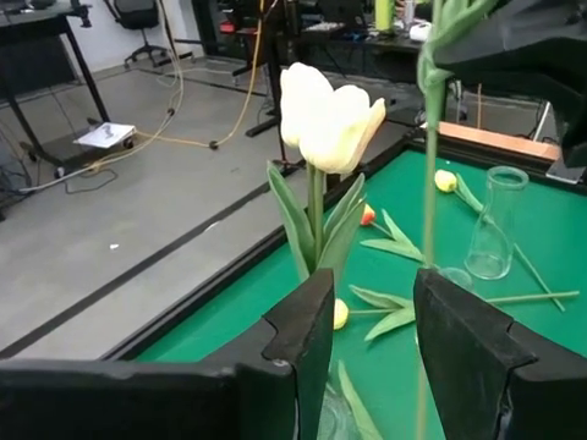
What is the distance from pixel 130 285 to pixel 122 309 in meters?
0.145

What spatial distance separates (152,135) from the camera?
3197 millimetres

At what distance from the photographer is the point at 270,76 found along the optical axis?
2941mm

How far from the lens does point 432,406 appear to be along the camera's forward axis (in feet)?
1.241

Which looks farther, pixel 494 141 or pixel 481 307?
pixel 494 141

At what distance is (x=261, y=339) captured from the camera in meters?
0.068

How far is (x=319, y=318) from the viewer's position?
0.265 feet

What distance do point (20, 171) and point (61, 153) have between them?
26.9 cm

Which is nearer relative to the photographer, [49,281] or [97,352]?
[97,352]

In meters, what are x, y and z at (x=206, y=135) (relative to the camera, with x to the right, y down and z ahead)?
(-0.656, -0.647, 3.095)

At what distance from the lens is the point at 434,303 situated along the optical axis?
3.31 inches

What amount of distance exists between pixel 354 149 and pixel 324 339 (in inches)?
4.05

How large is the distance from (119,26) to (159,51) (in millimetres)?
471

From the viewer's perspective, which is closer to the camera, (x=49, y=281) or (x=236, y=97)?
(x=49, y=281)

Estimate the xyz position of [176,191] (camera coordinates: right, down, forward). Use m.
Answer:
(-0.700, -0.174, 2.480)

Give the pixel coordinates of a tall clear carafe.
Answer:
(493,226)

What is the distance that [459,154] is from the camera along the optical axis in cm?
76.3

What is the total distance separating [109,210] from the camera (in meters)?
2.389
